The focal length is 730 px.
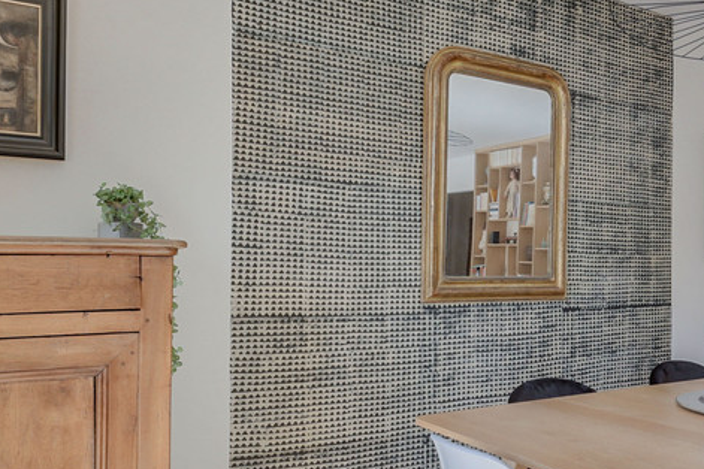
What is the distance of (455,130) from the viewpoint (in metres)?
3.07

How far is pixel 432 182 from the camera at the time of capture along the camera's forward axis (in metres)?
2.98

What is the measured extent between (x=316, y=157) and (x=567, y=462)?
163 cm

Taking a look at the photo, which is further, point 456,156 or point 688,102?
point 688,102

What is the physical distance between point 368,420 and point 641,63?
224 cm

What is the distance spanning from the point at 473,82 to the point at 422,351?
116 cm

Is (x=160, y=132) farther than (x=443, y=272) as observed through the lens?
No

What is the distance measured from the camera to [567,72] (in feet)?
10.9

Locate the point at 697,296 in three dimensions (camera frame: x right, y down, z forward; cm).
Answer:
(187, 33, 373)

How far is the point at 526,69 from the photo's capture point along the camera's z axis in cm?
320

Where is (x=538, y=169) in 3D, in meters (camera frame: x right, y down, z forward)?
(0.84, -0.29, 3.21)

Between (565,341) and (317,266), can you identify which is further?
(565,341)

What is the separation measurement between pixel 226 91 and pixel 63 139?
1.81 ft

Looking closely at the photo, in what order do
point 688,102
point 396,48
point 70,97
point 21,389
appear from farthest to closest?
point 688,102
point 396,48
point 70,97
point 21,389

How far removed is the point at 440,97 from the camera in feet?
9.88

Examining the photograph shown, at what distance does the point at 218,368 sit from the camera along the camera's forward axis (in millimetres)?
2584

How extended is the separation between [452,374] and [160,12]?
5.69ft

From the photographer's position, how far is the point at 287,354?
2698 millimetres

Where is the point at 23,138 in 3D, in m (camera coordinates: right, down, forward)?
(-0.94, -0.28, 2.33)

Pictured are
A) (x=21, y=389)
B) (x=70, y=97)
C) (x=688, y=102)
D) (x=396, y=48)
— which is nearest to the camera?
(x=21, y=389)

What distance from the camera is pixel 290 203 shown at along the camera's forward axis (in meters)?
2.73

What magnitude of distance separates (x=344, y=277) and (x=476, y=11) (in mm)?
1282

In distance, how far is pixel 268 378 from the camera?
2.66 metres
